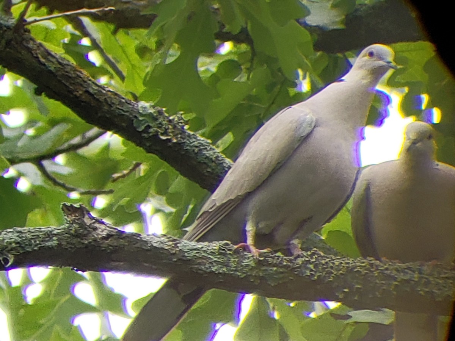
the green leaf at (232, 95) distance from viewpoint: 88.2 cm.
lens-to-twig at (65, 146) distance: 95.9 cm.
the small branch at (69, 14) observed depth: 77.0 cm.
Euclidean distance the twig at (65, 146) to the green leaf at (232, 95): 21.6 cm.
